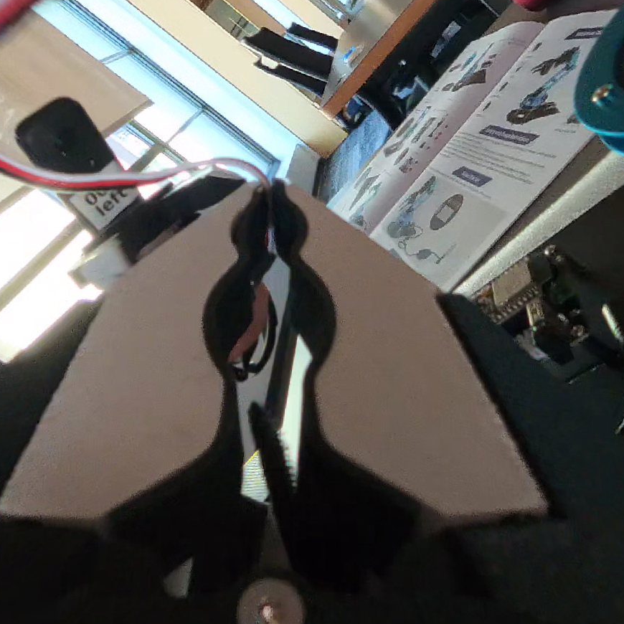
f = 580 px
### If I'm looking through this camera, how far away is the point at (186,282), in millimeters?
The point at (186,282) lies at roughly 97 millimeters from the camera.

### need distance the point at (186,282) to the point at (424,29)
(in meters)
The estimated distance from the point at (424,29) to the point at (186,282) is 1.109 meters.

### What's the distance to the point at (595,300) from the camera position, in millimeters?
The camera is separated from the point at (595,300) by 236 millimeters.

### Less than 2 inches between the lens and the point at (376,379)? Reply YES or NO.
NO

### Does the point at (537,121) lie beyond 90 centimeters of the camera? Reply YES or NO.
NO

